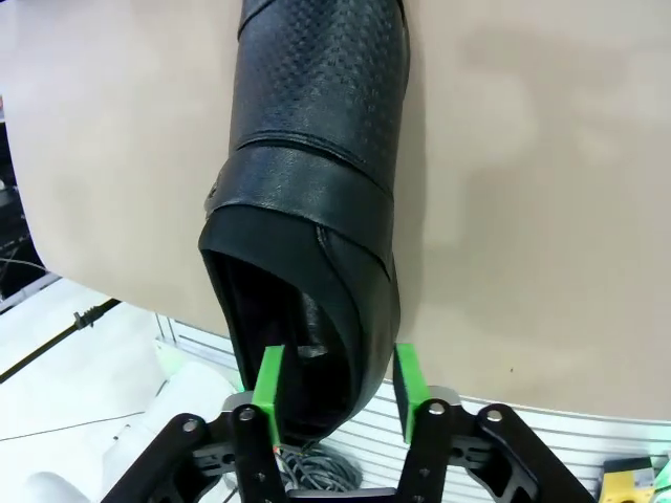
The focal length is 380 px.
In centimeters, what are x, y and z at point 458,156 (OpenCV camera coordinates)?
(6.0, -4.8, 17.4)

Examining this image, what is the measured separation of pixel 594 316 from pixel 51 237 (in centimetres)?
55.2

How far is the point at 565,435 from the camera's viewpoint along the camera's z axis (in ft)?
1.201

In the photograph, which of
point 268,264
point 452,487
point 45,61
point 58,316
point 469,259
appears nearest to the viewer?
point 268,264

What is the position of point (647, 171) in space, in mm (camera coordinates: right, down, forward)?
(149, -41, 134)

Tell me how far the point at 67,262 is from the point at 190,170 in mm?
284

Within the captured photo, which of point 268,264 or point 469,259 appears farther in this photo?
point 469,259

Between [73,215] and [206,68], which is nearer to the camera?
[206,68]

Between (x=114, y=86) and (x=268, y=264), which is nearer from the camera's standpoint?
(x=268, y=264)

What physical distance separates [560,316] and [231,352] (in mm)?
474

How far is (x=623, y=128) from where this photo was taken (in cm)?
13.2

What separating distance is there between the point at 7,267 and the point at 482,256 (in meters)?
3.147

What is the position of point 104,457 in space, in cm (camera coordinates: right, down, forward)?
(-33.1, 28.9, 42.3)

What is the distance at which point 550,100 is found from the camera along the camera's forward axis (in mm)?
143

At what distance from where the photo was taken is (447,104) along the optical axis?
16.5 cm

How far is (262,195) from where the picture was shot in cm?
12.1

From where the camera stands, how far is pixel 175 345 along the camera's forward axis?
23.71 inches

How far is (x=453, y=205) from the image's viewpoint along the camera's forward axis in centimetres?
18.5

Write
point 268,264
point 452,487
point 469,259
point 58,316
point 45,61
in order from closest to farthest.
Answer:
1. point 268,264
2. point 469,259
3. point 45,61
4. point 452,487
5. point 58,316

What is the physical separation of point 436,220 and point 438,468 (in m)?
0.136

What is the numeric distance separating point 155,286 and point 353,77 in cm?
27.3

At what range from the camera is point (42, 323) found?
1.116 meters

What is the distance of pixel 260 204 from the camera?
0.121 m
